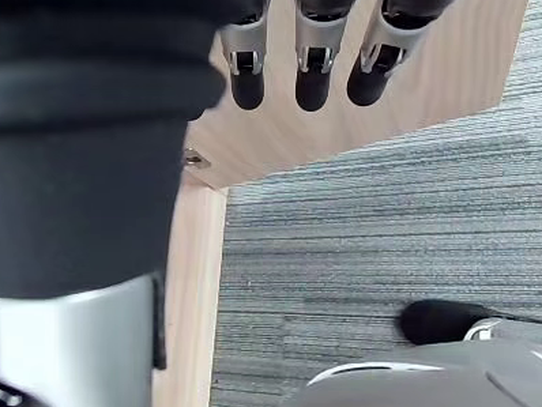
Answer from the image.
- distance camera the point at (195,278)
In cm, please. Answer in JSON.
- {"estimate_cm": 65.0}
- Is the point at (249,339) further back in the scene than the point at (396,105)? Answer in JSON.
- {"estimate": true}
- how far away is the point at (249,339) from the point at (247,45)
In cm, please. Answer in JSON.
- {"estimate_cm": 56.1}
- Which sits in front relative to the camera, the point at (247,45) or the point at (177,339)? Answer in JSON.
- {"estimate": "point at (247,45)"}
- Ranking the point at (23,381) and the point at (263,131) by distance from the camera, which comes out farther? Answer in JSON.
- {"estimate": "point at (263,131)"}
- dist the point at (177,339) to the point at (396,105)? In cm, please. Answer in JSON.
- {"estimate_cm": 46.5}
